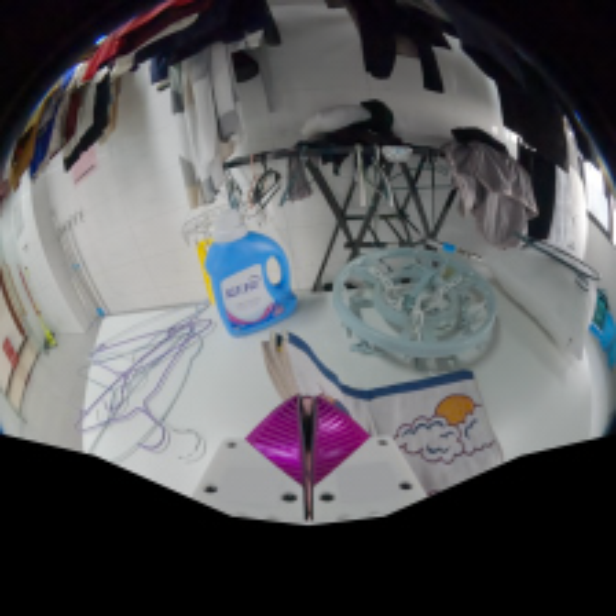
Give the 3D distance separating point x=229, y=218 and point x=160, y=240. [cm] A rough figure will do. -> 150
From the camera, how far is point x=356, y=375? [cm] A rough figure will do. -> 36
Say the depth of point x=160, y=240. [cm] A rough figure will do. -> 146
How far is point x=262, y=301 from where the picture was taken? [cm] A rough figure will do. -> 44
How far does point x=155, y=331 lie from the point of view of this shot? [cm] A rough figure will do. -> 50
